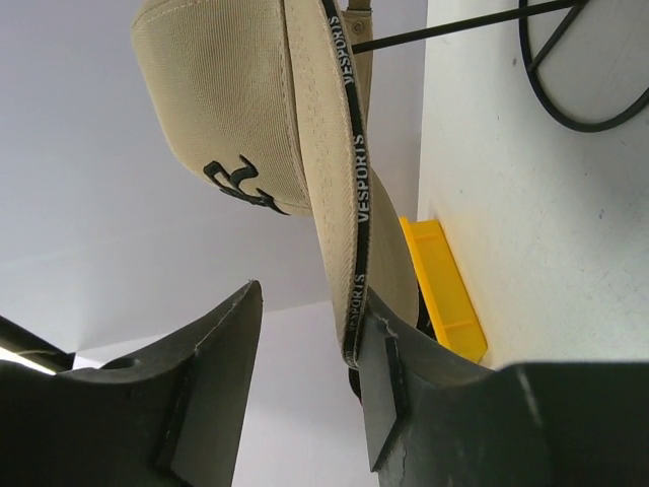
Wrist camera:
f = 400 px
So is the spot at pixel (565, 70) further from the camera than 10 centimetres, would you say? Yes
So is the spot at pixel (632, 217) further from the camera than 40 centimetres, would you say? No
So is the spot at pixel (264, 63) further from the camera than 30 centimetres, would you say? No
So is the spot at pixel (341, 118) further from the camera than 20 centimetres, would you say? No
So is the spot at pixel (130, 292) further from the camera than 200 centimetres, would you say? No
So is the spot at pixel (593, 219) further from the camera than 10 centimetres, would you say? Yes
